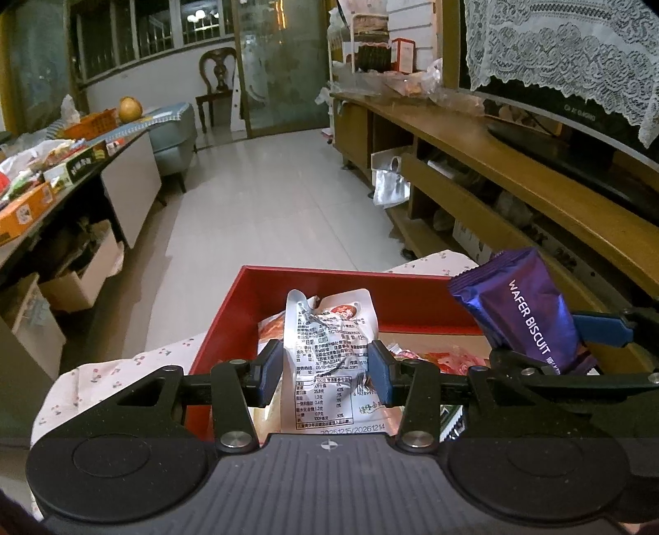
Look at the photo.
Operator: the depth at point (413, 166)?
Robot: The image puts point (413, 166) at a depth of 644 mm.
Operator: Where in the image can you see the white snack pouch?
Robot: (325, 354)
